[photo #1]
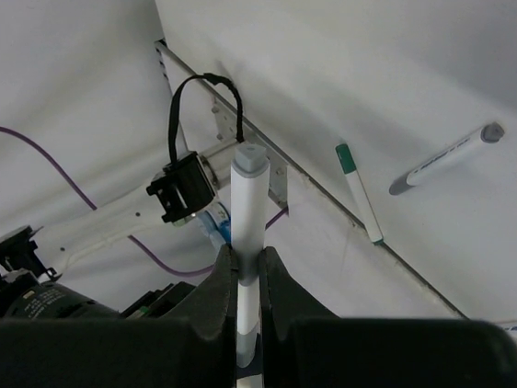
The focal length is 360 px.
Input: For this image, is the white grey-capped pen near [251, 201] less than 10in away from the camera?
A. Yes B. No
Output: A.
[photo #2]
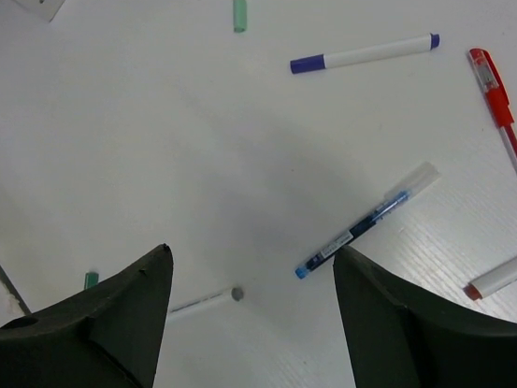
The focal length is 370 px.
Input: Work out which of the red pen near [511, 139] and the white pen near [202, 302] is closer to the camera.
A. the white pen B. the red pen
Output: B.
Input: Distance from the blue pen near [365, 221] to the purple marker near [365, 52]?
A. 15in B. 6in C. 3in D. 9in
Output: B.
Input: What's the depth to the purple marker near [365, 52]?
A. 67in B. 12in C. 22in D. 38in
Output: B.
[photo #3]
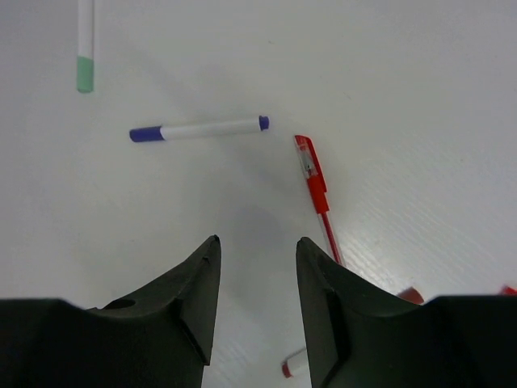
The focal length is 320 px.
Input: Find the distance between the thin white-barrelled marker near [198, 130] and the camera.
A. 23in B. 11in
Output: B.
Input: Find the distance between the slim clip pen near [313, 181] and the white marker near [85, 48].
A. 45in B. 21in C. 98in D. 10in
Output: D.
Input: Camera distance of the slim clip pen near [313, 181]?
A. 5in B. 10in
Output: B.
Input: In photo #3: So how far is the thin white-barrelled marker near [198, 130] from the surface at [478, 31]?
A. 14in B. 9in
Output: B.
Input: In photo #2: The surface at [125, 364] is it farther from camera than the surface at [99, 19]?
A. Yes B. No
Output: B.
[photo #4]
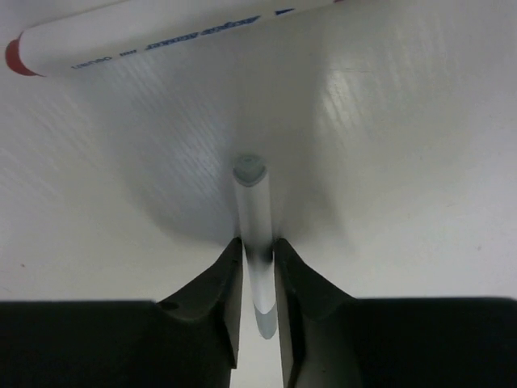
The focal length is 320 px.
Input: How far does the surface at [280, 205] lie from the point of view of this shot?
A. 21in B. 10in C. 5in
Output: C.
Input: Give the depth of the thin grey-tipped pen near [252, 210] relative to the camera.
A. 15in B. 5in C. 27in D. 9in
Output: B.
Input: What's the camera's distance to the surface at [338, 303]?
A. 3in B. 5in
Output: A.
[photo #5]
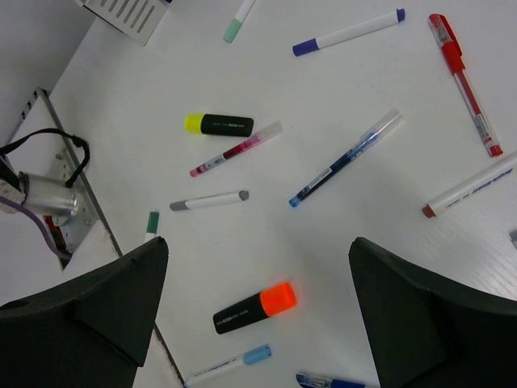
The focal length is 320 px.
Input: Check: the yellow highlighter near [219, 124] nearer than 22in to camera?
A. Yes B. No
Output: A.
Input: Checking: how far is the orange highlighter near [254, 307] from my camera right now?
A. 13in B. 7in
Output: A.
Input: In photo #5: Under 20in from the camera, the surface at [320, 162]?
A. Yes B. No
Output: A.
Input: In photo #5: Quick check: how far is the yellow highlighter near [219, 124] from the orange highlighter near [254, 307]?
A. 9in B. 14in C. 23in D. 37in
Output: A.
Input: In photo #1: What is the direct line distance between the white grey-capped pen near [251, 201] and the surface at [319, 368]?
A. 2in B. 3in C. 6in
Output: B.
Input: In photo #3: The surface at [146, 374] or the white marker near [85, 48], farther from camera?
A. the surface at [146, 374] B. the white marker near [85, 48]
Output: B.
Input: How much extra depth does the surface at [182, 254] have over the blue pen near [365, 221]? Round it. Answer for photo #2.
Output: 2in
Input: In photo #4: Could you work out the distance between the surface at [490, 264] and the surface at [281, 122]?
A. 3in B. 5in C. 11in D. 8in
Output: B.
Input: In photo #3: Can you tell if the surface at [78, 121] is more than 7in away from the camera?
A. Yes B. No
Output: A.
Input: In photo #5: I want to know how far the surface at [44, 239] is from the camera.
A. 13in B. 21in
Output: B.
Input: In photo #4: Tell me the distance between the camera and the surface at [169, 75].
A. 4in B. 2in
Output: A.
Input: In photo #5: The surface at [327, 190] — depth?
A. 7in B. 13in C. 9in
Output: B.
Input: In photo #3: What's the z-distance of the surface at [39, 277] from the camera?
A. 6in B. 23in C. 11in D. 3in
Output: C.
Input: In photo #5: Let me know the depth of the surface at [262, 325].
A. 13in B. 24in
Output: A.
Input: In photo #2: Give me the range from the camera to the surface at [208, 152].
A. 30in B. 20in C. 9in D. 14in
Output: D.
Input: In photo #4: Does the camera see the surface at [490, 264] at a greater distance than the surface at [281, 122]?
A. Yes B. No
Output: A.
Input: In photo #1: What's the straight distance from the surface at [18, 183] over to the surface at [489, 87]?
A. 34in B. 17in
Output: A.
